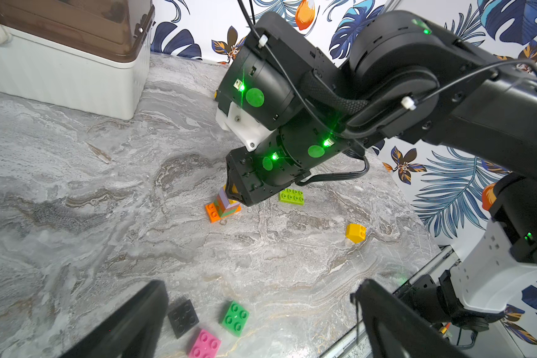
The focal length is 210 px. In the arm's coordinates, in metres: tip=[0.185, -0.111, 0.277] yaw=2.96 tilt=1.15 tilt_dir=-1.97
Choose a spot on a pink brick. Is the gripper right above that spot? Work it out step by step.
Pink brick: pixel (203, 352)
Spot straight below the gripper: (186, 321)
Offset right in the image ≈ 0.029 m
Offset up in the image ≈ -0.031 m
Image right, in the arm's axes = (cos(yaw), sin(yaw)) = (cos(2.96), sin(2.96)) = (-0.984, 0.181)
Image up, in the arm's axes = (-sin(yaw), cos(yaw)) = (-0.181, -0.984)
Move = offset right · image right + offset up · image up = 0.029 · (-0.984, 0.181) + (-0.031) · (-0.181, -0.984) = (-0.023, 0.036) m
Target = tip + move = (0.185, -0.111) + (-0.023, 0.036) = (0.162, -0.075) m
Distance to move = √((-0.023)² + 0.036²) = 0.043 m
Lined up (within 0.02 m)? 0.043 ≥ 0.02, so no
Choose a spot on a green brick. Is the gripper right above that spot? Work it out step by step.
Green brick: pixel (236, 316)
Spot straight below the gripper: (186, 321)
Offset right in the image ≈ 0.070 m
Offset up in the image ≈ 0.007 m
Image right, in the arm's axes = (cos(yaw), sin(yaw)) = (cos(2.96), sin(2.96)) = (-0.984, 0.181)
Image up, in the arm's axes = (-sin(yaw), cos(yaw)) = (-0.181, -0.984)
Move = offset right · image right + offset up · image up = 0.070 · (-0.984, 0.181) + 0.007 · (-0.181, -0.984) = (-0.070, 0.006) m
Target = tip + move = (0.185, -0.111) + (-0.070, 0.006) = (0.115, -0.105) m
Distance to move = √((-0.070)² + 0.006²) = 0.070 m
Lined up (within 0.02 m)? 0.070 ≥ 0.02, so no
